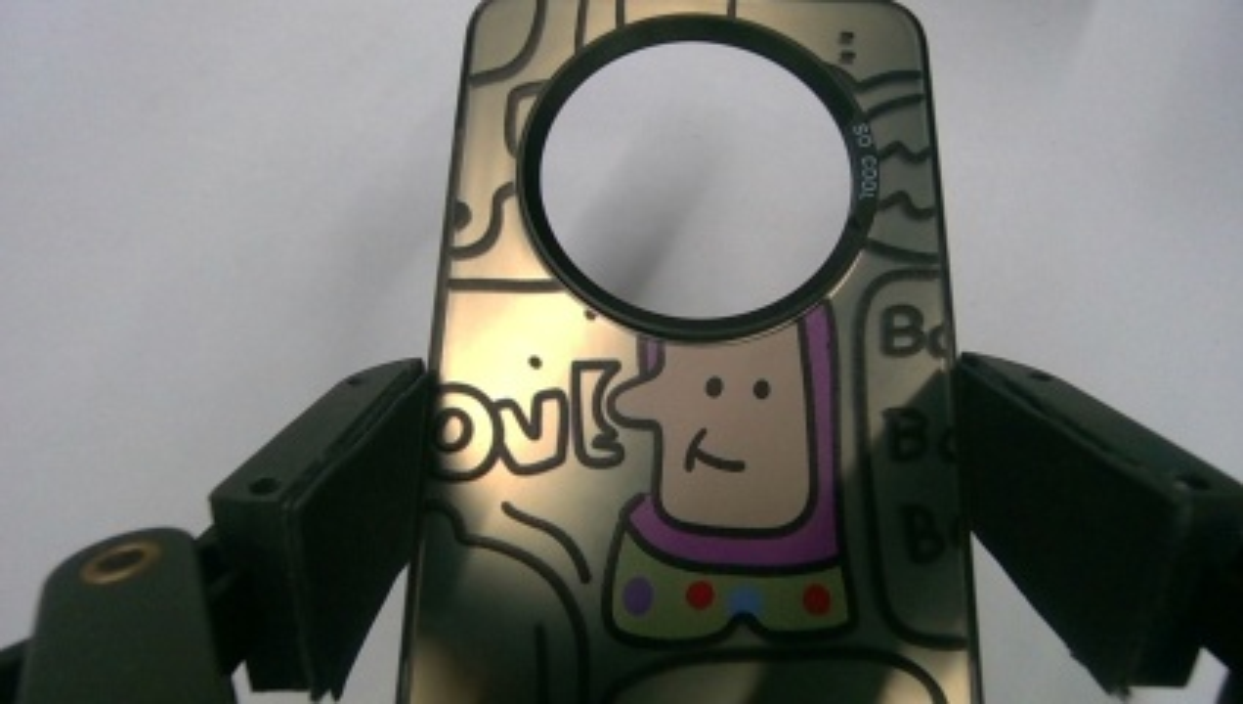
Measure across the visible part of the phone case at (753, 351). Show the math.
Physical size ≈ 7.1 cm
Edges: (432, 351), (951, 351)
Size in pixels = 951 - 432 = 519 px
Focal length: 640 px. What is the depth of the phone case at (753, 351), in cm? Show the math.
Depth = focal length * physical size / size in pixels = 640 * 7.1 / 519 = 8.8 cm
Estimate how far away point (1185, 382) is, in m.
0.154
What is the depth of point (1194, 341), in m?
0.158
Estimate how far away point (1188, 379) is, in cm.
15.4
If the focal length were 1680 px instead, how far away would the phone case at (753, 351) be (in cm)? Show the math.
Depth = focal length * physical size / size in pixels = 1680 * 7.1 / 519 = 23.0 cm
